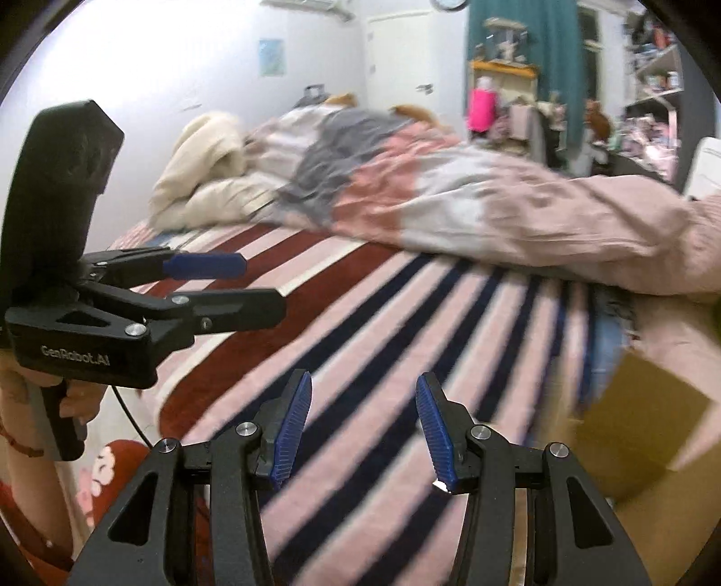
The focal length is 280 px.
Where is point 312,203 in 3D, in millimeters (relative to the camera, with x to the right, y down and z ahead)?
(-105, -235, 590)

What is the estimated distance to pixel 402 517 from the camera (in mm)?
197

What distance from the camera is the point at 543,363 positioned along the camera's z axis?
0.311 metres

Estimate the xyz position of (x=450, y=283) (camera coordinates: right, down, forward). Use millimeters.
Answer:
(152, -40, 449)

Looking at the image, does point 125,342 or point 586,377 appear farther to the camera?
point 586,377

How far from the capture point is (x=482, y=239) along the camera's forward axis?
1.436ft

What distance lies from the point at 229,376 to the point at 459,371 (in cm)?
28.7

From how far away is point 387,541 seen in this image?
179 mm

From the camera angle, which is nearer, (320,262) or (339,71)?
(320,262)

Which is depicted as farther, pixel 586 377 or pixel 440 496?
pixel 586 377

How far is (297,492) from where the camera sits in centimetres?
21.7

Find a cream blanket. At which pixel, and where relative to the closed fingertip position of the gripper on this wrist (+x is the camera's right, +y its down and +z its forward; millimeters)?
[203,175], offset (-425, -394, 473)

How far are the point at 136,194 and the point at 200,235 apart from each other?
152.5 cm

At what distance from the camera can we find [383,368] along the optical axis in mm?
329

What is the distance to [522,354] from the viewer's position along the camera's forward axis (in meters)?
0.327

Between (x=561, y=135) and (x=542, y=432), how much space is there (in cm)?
256.3

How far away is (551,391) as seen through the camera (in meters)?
0.277

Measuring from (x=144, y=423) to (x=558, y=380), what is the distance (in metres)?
0.564
